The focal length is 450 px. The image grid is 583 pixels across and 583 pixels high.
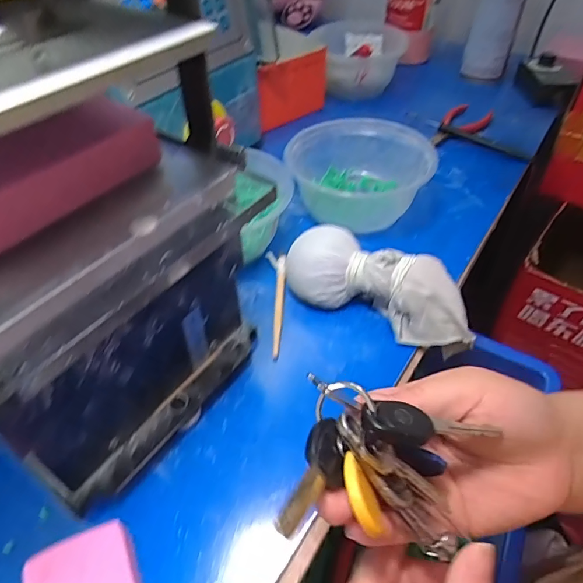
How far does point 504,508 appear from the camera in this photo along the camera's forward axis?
8.28 inches

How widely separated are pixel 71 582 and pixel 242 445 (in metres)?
0.108

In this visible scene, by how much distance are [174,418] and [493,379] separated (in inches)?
7.34

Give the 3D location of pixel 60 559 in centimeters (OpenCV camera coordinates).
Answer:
(-11.0, 12.8, 21.4)

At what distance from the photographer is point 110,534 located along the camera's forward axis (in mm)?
223

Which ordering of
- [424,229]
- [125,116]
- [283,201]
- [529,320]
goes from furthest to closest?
[529,320]
[424,229]
[283,201]
[125,116]

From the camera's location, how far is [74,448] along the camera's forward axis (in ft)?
0.778

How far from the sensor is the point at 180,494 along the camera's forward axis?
0.853ft

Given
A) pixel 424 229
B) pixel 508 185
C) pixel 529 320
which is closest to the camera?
pixel 424 229

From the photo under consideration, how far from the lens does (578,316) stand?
0.511m

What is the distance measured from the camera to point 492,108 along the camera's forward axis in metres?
0.575

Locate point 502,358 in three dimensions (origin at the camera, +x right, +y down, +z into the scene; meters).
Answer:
(0.187, 0.059, 0.397)

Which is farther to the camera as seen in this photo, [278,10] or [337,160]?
[278,10]

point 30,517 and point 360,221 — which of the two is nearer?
point 30,517

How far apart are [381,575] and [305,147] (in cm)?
37.3

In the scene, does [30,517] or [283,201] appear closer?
[30,517]

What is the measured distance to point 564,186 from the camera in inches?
22.81

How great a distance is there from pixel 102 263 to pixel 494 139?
50.9cm

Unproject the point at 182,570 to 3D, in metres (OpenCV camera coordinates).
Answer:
(-0.057, 0.145, 0.234)

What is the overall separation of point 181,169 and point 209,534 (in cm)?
19.6

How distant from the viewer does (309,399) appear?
0.992 feet

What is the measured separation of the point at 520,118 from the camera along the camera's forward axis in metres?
0.571

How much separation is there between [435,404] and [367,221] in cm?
24.7
